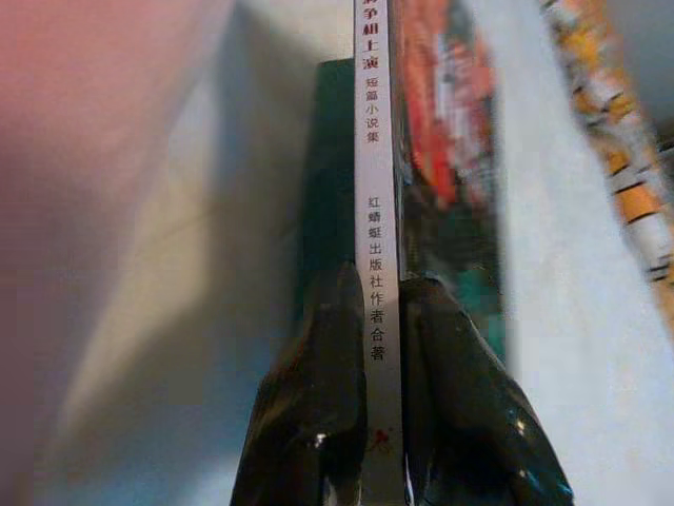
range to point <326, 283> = 8.4 centimetres
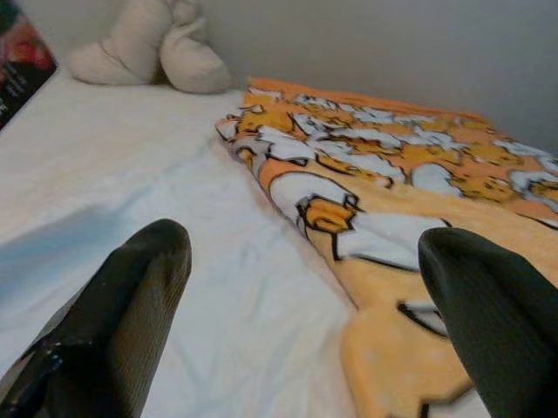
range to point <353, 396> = 22.8 centimetres
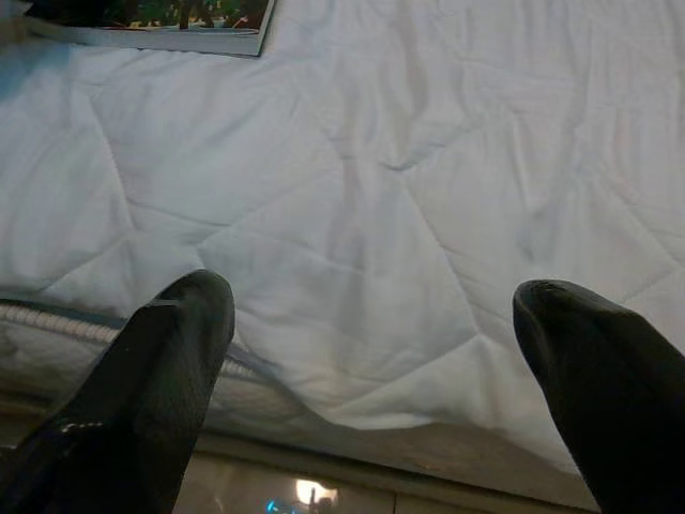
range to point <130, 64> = 25.7 centimetres
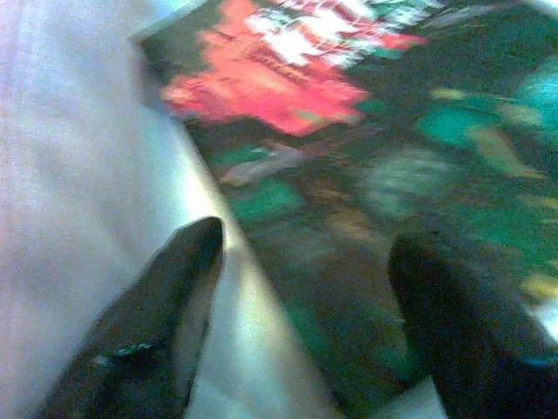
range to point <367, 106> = 13.6 centimetres
